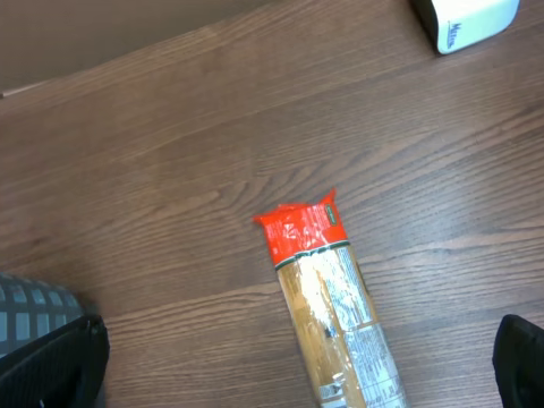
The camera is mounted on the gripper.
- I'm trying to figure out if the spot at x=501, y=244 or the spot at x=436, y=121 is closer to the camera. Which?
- the spot at x=501, y=244
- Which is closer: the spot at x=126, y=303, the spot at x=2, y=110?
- the spot at x=126, y=303
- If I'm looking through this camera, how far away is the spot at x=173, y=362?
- about 41 cm
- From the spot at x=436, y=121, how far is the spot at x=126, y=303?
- about 42 cm
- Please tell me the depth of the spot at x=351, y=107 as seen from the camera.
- about 44 cm
